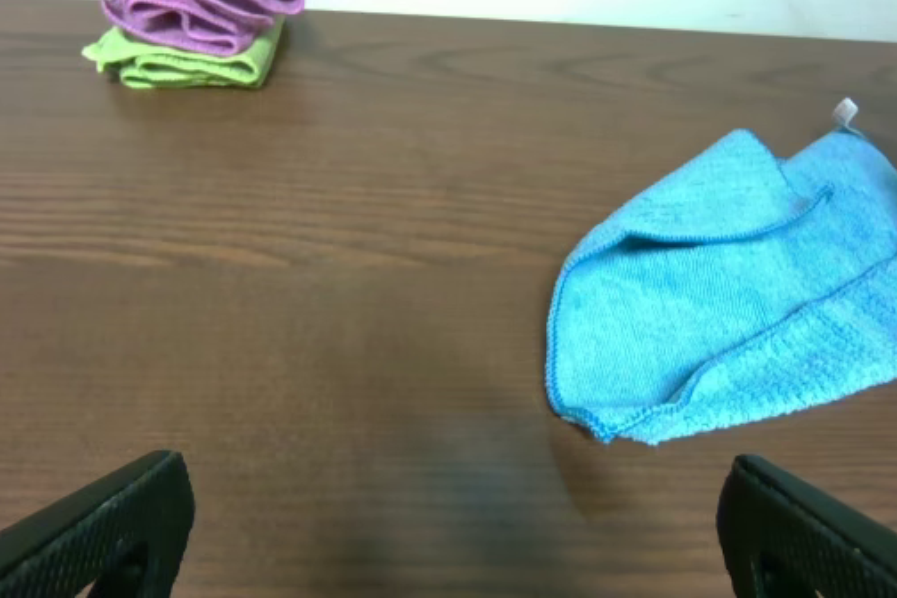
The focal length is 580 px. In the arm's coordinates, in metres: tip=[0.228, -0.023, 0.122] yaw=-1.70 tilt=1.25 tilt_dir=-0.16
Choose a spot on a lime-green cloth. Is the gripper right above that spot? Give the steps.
Lime-green cloth: pixel (182, 64)
Going straight down, the gripper lands: below the picture
Error right in the picture ≈ -0.185 m
Error up in the picture ≈ 0.359 m
Picture right, in the arm's axes = (cos(yaw), sin(yaw)) = (cos(-1.70), sin(-1.70)) = (-0.129, -0.992)
Picture up, in the arm's axes = (-sin(yaw), cos(yaw)) = (0.992, -0.129)
Move = error right × picture right + error up × picture up = -0.185 × (-0.129, -0.992) + 0.359 × (0.992, -0.129) = (0.380, 0.137) m
Target = tip + move = (0.228, -0.023) + (0.380, 0.137) = (0.608, 0.114) m
Distance to move = √(0.380² + 0.137²) = 0.404 m
Lined up (within 0.02 m)? 0.404 ≥ 0.02, so no
